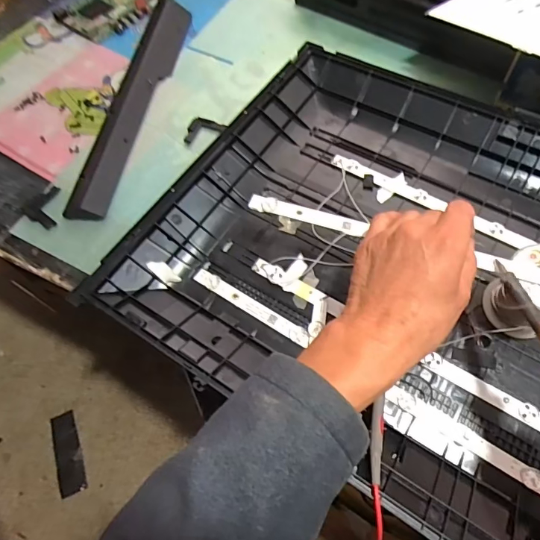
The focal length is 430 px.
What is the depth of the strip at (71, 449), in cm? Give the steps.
Opposite edges: (61, 413), (74, 494)
Actual size ≈ 12.1 cm
Apparent size = sqrt((74 - 61)^2 + (494 - 413)^2) = 82 px
Depth = focal length * actual size / apparent size = 430 * 12.1 / 82 = 63.5 cm
